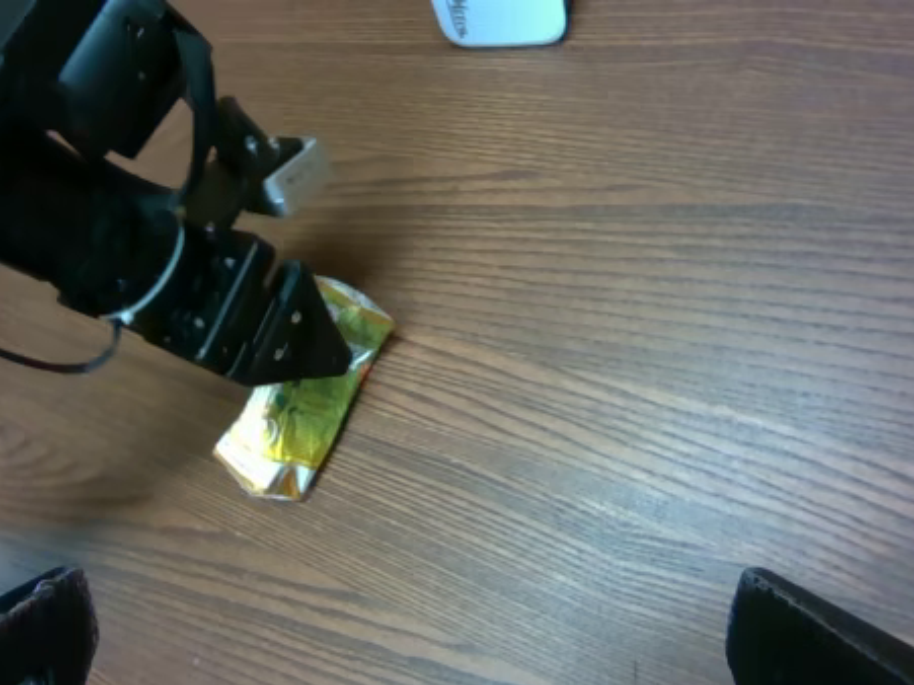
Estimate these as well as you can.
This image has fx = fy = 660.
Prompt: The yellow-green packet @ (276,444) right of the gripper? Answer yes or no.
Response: no

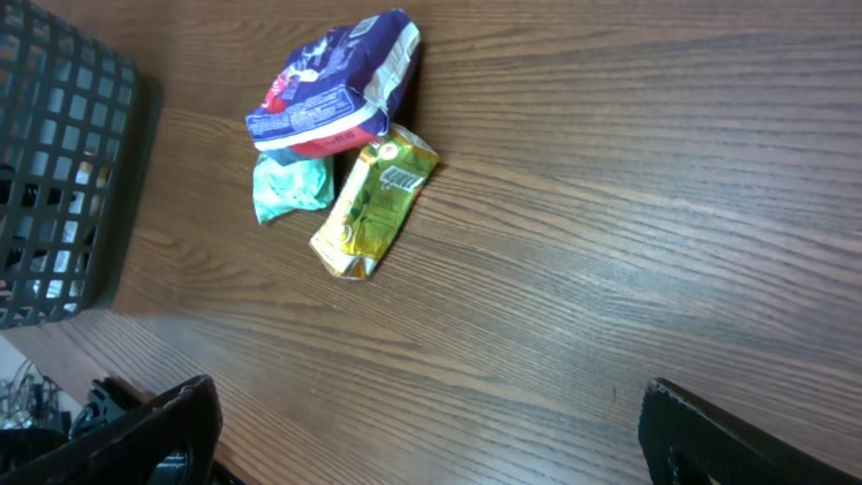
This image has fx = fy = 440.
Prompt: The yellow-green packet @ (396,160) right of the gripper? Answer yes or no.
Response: no

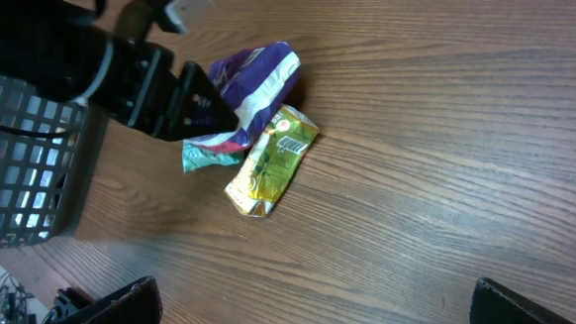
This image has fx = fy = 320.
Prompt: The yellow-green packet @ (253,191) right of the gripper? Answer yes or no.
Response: no

